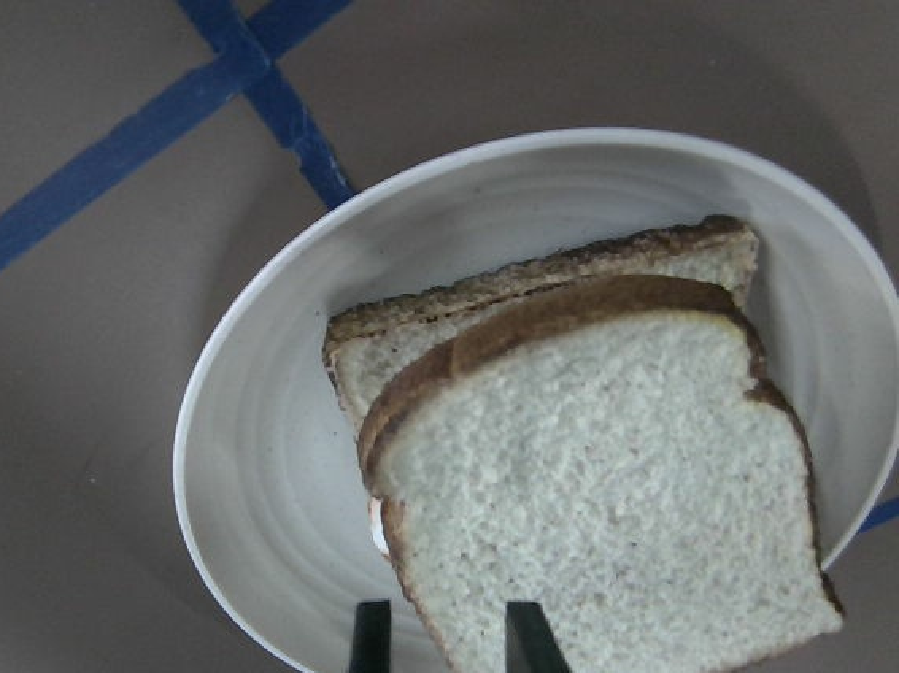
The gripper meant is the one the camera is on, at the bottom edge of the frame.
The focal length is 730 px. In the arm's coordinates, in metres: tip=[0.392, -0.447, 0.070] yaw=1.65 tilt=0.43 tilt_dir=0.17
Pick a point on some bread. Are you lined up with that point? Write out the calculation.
Bread: pixel (593, 456)
Spot straight below the gripper: (441, 593)
Gap right in the image ~ 0.035 m
Gap up in the image ~ 0.032 m
Image right, in the arm's axes = (cos(yaw), sin(yaw)) = (cos(1.65), sin(1.65)) = (-0.079, 0.997)
Image up, in the arm's axes = (-sin(yaw), cos(yaw)) = (-0.997, -0.079)
Move = gap right * image right + gap up * image up = 0.035 * (-0.079, 0.997) + 0.032 * (-0.997, -0.079) = (-0.035, 0.032) m
New position = tip + move = (0.392, -0.447) + (-0.035, 0.032) = (0.357, -0.415) m
Length of the move = sqrt((-0.035)**2 + 0.032**2) = 0.047 m
Lined up (within 0.02 m)? 0.047 >= 0.02, so no
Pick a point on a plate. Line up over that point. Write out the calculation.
Plate: pixel (269, 484)
Spot straight below the gripper: (441, 593)
Gap right in the image ~ -0.046 m
Gap up in the image ~ -0.004 m
Image right, in the arm's axes = (cos(yaw), sin(yaw)) = (cos(1.65), sin(1.65)) = (-0.079, 0.997)
Image up, in the arm's axes = (-sin(yaw), cos(yaw)) = (-0.997, -0.079)
Move = gap right * image right + gap up * image up = -0.046 * (-0.079, 0.997) + (-0.004) * (-0.997, -0.079) = (0.008, -0.046) m
New position = tip + move = (0.392, -0.447) + (0.008, -0.046) = (0.400, -0.493) m
Length of the move = sqrt(0.008**2 + (-0.046)**2) = 0.047 m
Lined up already (within 0.02 m)? 0.047 >= 0.02, so no
